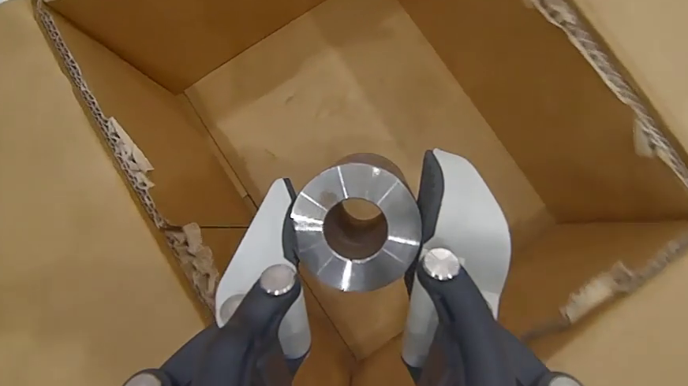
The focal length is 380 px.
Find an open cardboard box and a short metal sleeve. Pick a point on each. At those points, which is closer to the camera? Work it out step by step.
Open cardboard box: pixel (476, 64), depth ≈ 30.8 cm
Short metal sleeve: pixel (319, 213), depth ≈ 11.7 cm
Comparison: 11.7 < 30.8
Closer: short metal sleeve
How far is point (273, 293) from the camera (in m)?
0.090
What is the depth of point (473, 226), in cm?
10.5
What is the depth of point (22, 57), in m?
0.192
